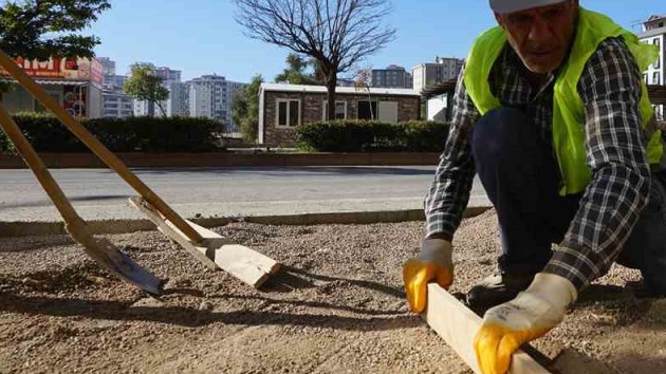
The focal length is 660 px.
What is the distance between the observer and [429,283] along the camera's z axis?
2057 millimetres

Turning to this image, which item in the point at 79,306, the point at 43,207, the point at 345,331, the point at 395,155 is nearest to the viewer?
the point at 345,331

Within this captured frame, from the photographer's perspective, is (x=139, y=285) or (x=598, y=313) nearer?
(x=598, y=313)

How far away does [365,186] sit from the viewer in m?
9.14

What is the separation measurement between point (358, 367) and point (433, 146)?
15777mm

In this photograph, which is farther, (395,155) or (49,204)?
(395,155)

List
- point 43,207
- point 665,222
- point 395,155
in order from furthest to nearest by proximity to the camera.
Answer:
point 395,155 → point 43,207 → point 665,222

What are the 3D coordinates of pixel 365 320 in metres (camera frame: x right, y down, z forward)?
(0.13, 0.49, 2.51)

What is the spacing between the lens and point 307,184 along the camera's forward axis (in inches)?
369

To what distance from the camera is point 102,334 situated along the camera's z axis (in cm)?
248

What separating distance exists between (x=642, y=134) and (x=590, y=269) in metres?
0.47

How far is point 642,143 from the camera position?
5.54 feet

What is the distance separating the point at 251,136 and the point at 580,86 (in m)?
39.5

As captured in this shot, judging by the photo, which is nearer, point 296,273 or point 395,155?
point 296,273

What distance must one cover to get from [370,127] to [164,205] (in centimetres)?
1414

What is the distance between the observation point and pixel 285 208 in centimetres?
609

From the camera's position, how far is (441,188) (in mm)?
2205

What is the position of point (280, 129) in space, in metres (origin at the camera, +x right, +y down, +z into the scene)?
(-2.08, -2.53, 29.26)

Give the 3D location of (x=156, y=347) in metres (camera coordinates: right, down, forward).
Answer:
(-0.54, 0.51, 2.34)

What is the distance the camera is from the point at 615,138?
167cm

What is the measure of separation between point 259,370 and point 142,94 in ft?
176

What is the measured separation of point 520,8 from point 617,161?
1.64ft

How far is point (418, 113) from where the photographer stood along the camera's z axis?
1231 inches
